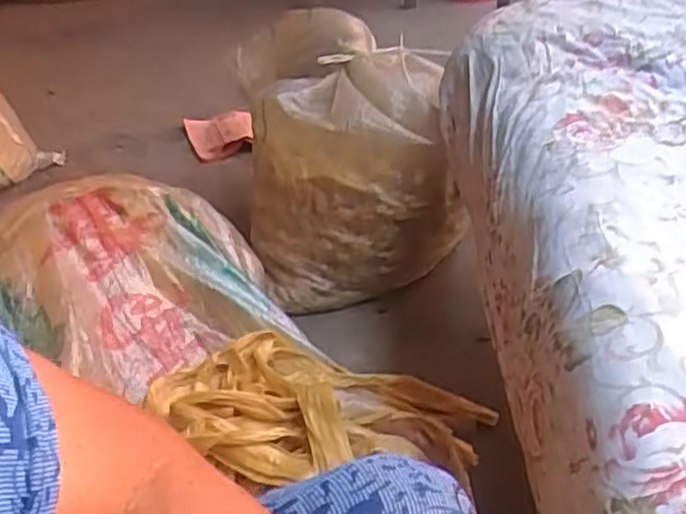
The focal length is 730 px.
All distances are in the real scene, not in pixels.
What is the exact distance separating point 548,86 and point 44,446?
0.728 meters

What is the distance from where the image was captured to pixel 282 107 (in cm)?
102.0

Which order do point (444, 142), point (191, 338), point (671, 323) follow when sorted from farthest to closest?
point (444, 142)
point (191, 338)
point (671, 323)

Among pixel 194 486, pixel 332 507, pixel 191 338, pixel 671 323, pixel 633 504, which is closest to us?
pixel 194 486

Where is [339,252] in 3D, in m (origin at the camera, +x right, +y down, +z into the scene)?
(-0.005, -0.007, 1.021)

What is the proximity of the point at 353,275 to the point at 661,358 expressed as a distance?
0.598m

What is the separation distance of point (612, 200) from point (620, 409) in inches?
8.97

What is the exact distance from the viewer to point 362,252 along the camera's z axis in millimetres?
1012

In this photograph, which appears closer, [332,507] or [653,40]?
[332,507]

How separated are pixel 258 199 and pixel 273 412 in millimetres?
417

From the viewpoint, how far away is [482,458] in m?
0.850

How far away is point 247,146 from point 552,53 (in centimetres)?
74.8

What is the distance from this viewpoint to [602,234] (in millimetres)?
587

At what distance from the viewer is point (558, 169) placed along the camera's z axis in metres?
0.682

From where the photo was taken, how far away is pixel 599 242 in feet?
1.899

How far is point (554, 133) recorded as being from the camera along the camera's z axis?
0.745 meters

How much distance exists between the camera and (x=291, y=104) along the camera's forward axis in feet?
3.323

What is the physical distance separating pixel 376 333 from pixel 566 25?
1.559 feet

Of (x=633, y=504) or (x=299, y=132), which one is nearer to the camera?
(x=633, y=504)

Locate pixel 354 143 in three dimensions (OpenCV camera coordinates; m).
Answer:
(0.015, -0.150, 0.975)

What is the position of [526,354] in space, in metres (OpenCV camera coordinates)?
(0.153, 0.081, 0.612)

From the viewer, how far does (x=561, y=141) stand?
0.729m

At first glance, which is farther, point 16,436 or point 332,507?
point 332,507
